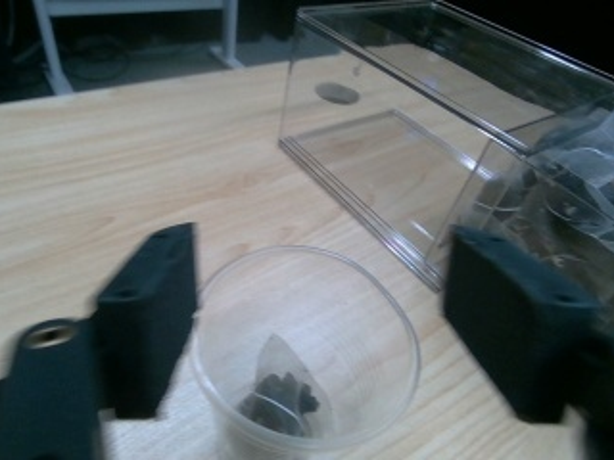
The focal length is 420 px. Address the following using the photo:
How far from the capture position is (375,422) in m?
0.115

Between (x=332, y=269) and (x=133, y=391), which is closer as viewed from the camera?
(x=133, y=391)

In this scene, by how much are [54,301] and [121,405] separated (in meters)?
0.182

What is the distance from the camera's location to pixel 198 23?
77.33 inches

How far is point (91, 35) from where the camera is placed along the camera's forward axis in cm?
177.8

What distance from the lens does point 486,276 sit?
86 millimetres

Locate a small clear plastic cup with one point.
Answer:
(306, 345)

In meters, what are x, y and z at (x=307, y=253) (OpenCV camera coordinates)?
(0.000, 0.009, 0.152)

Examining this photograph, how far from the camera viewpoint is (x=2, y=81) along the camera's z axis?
1.281 metres

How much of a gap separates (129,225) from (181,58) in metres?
1.800

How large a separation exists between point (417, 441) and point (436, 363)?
0.047 m

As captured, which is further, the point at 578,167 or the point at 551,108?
the point at 551,108

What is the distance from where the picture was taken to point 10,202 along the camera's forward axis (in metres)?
0.260

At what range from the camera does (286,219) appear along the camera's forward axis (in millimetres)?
298

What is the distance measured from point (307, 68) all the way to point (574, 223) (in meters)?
0.194

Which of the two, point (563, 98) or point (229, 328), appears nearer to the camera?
point (229, 328)

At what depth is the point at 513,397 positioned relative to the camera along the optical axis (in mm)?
78

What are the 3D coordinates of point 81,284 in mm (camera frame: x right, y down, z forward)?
(-128, 31, 228)
